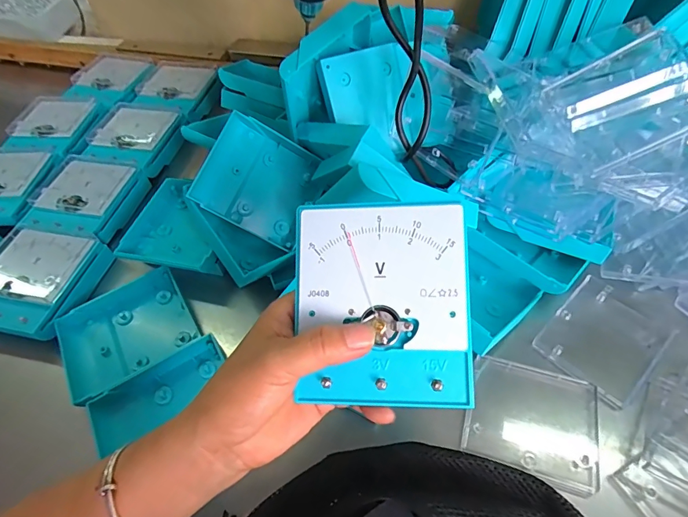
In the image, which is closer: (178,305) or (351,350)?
(351,350)

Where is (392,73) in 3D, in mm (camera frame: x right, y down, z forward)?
(47, -179, 402)

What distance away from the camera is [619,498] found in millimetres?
310

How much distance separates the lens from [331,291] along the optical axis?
236mm

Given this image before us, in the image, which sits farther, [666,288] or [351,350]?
[666,288]

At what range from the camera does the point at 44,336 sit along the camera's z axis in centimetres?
39.9

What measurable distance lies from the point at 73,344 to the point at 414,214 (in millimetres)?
364

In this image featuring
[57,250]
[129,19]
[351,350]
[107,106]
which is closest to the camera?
[351,350]

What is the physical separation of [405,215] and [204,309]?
277 mm

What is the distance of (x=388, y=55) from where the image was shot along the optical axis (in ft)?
1.297

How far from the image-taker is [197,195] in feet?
1.299

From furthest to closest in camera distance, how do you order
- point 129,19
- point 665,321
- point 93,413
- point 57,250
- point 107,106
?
point 129,19 > point 107,106 > point 57,250 > point 665,321 > point 93,413

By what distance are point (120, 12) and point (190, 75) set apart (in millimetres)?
233

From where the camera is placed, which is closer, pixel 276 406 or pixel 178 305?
pixel 276 406

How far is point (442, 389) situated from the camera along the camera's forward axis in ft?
0.738

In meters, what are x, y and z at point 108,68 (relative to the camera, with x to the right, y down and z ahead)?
(-0.374, -0.302, 0.659)

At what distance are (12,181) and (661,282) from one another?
73.2 centimetres

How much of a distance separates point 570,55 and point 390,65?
0.191m

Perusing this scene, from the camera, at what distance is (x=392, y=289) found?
23.1cm

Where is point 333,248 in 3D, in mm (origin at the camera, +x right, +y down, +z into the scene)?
(-6, -6, 239)

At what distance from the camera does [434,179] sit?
400mm

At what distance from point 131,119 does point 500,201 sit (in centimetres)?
49.1

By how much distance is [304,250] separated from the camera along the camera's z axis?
241 mm
